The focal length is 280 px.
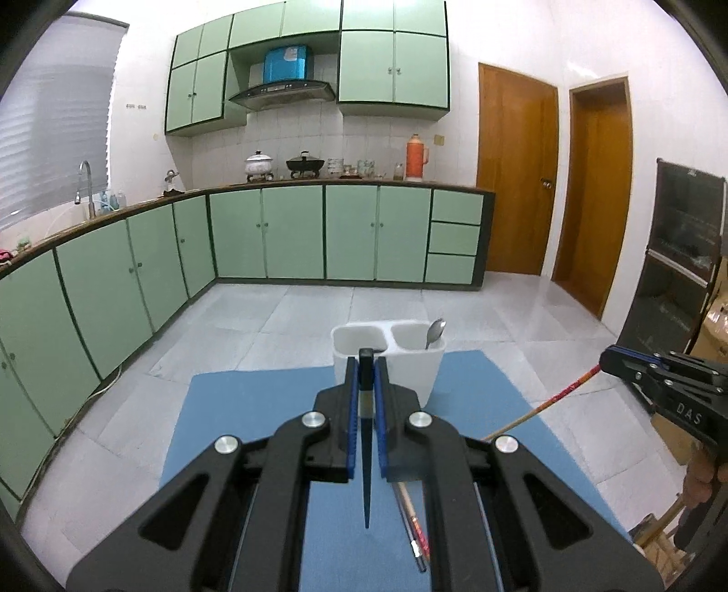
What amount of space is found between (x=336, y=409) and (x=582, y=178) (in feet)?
9.929

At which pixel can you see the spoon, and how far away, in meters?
(435, 332), 0.378 meters

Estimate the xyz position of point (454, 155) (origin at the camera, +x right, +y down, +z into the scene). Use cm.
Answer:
(76.7, -122.8, 209.5)

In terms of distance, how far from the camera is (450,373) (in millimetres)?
475

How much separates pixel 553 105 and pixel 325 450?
315.4 centimetres

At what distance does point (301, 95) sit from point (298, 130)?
381 millimetres

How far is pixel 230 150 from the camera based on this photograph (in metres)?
2.098

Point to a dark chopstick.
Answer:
(366, 474)

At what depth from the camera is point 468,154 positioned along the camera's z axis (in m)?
2.082

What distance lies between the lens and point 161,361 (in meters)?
1.149

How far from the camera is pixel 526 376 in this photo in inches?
45.87

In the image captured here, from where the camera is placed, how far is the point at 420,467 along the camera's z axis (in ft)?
0.209

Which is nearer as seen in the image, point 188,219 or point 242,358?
point 242,358

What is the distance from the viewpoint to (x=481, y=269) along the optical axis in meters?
1.967

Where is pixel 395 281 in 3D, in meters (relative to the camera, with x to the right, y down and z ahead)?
(0.217, -0.127, 2.041)

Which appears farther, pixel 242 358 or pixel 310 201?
pixel 310 201

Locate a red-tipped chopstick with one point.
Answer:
[547, 403]

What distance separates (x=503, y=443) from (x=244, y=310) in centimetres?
183.2

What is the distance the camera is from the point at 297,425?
2.85 inches

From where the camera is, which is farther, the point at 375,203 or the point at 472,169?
the point at 472,169
